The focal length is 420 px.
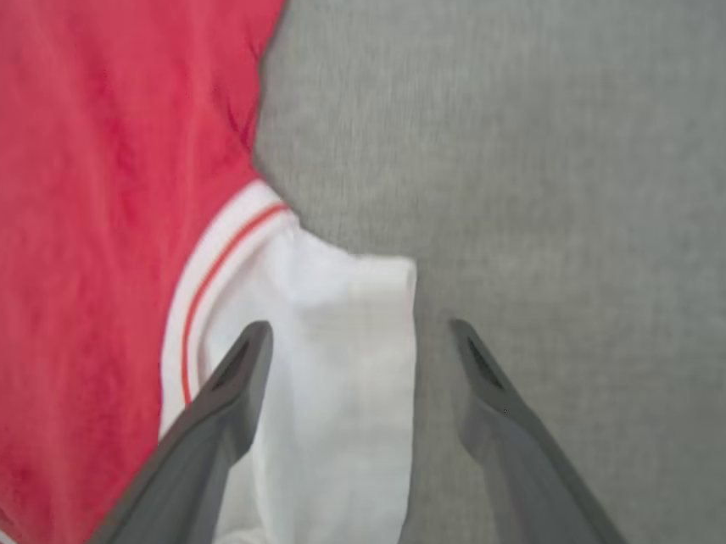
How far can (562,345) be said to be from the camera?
13.1 centimetres

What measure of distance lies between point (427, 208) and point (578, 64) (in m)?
0.07

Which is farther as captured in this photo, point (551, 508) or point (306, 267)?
point (306, 267)

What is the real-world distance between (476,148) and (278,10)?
0.306ft

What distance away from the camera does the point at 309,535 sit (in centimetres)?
13.4

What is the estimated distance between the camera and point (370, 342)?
133mm

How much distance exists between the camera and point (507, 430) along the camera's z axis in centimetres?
7.6

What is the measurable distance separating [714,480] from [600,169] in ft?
0.31

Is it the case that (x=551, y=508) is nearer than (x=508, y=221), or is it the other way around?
(x=551, y=508)

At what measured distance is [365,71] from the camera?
15.1cm

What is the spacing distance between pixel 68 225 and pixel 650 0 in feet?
0.76

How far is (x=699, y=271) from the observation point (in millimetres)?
125

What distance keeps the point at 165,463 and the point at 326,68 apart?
13.9 cm

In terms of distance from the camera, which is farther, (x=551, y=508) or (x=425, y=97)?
(x=425, y=97)

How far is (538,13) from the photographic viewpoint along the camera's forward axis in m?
0.14

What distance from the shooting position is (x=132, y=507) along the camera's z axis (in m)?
0.06

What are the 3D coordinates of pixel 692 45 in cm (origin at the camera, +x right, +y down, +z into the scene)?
(10.7, -7.3, 13.4)

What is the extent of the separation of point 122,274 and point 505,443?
5.78 inches

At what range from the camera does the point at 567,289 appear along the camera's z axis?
0.433ft

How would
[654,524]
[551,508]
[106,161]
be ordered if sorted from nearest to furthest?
[551,508]
[654,524]
[106,161]

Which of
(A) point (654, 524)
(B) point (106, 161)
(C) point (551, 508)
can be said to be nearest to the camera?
(C) point (551, 508)

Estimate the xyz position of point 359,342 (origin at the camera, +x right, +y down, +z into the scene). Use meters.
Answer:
(-0.001, 0.022, 0.134)

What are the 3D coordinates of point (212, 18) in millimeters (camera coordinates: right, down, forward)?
(-59, -99, 156)
